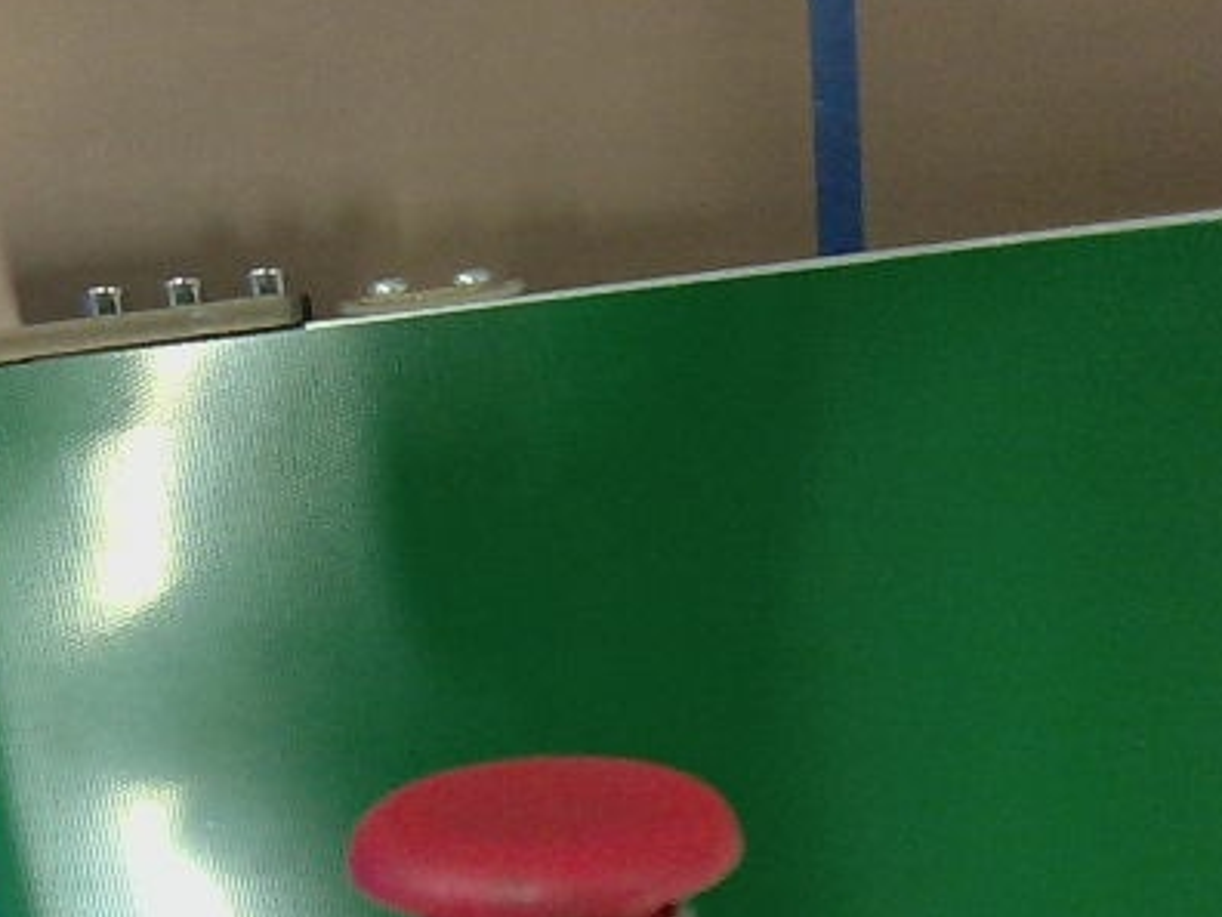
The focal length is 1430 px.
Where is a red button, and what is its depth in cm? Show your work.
Position in the image: (553, 856)
Edge pixels: (350, 859), (739, 859)
Apparent size = 739 - 350 = 389 px
Actual size ≈ 4.3 cm
Depth = focal length · actual size / apparent size = 1430 · 4.3 / 389 = 15.8 cm
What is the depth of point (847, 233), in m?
0.30
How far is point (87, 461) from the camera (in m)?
0.24
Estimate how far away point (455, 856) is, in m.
0.15
